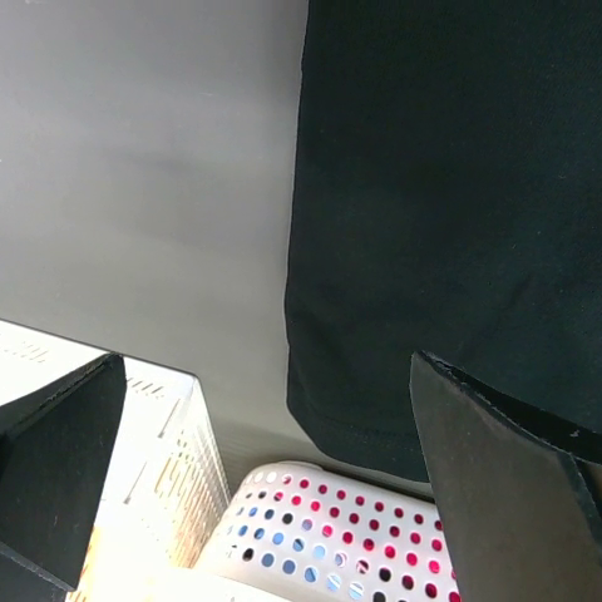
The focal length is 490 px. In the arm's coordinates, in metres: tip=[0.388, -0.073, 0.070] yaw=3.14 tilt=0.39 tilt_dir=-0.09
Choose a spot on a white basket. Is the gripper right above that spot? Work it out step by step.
White basket: at (304, 532)
Where the gripper would land: (316, 263)
Offset right in the image ≈ 0.018 m (measured in the arm's xy plane; from this camera angle, the point appears left of the landing spot)
Offset up in the image ≈ -0.158 m
Image right, in the arm's axes = (cos(yaw), sin(yaw)) = (cos(3.14), sin(3.14)) = (-1.000, 0.002)
Image up, in the arm's axes = (-sin(yaw), cos(yaw)) = (-0.002, -1.000)
Move = offset right · image right + offset up · image up = 0.018 · (-1.000, 0.002) + (-0.158) · (-0.002, -1.000) = (-0.018, 0.158) m
Goal = tip + move = (0.388, -0.073) + (-0.018, 0.158) = (0.370, 0.085) m
Distance to move = √((-0.018)² + 0.158²) = 0.159 m
Lined up (within 0.02 m)? 0.159 ≥ 0.02, so no
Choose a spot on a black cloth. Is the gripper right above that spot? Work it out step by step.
Black cloth: at (474, 206)
Where the gripper would land: (316, 263)
Offset right in the image ≈ 0.045 m
Offset up in the image ≈ 0.036 m
Image right, in the arm's axes = (cos(yaw), sin(yaw)) = (cos(3.14), sin(3.14)) = (-1.000, 0.002)
Image up, in the arm's axes = (-sin(yaw), cos(yaw)) = (-0.002, -1.000)
Move = offset right · image right + offset up · image up = 0.045 · (-1.000, 0.002) + 0.036 · (-0.002, -1.000) = (-0.045, -0.036) m
Goal = tip + move = (0.388, -0.073) + (-0.045, -0.036) = (0.343, -0.109) m
Distance to move = √((-0.045)² + (-0.036)²) = 0.058 m
Lined up (within 0.02 m)? 0.058 ≥ 0.02, so no
